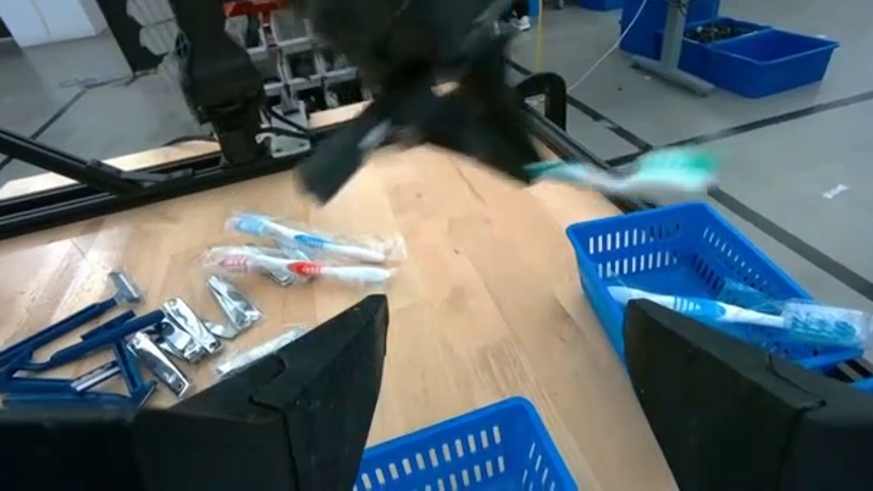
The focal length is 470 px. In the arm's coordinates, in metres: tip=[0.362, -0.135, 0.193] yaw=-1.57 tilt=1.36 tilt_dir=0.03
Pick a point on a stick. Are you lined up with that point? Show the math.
Stick: pixel (728, 314)
Going straight down, the gripper lands: below the image
Offset right in the image: about 0.140 m
Offset up in the image: about 0.133 m
Image right, in the arm's axes = (cos(yaw), sin(yaw)) = (cos(-1.57), sin(-1.57)) = (0.001, -1.000)
Image up, in the arm's axes = (-sin(yaw), cos(yaw)) = (1.000, 0.001)
Move = offset right * image right + offset up * image up = 0.140 * (0.001, -1.000) + 0.133 * (1.000, 0.001) = (0.133, -0.140) m
New position = tip + move = (0.362, -0.135) + (0.133, -0.140) = (0.495, -0.275) m
Length of the move = sqrt(0.133^2 + (-0.140)^2) = 0.193 m
Lined up (within 0.02 m)? 0.193 >= 0.02, so no
